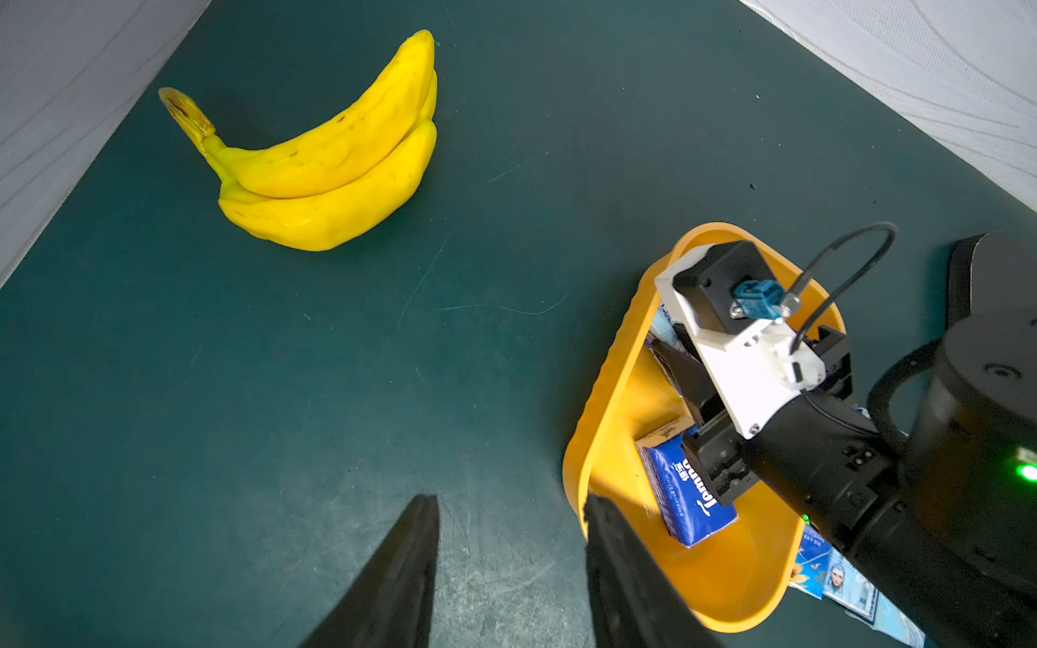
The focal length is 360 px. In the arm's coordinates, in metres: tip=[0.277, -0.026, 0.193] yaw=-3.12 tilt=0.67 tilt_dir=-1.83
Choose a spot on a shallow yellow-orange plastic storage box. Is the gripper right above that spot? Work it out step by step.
Shallow yellow-orange plastic storage box: pixel (729, 574)
Where the gripper would land: (461, 432)
Error right in the image ≈ 0.196 m
Error up in the image ≈ -0.097 m
Image right, in the arm's axes = (cos(yaw), sin(yaw)) = (cos(-3.12), sin(-3.12)) = (-1.000, -0.022)
Image up, in the arm's axes = (-sin(yaw), cos(yaw)) = (0.022, -1.000)
Move = error right · image right + error up · image up = 0.196 · (-1.000, -0.022) + (-0.097) · (0.022, -1.000) = (-0.198, 0.093) m
New position = tip + move = (0.277, -0.026) + (-0.198, 0.093) = (0.079, 0.067) m
Distance to move = √((-0.198)² + 0.093²) = 0.219 m
Lined up (within 0.02 m)? 0.219 ≥ 0.02, so no
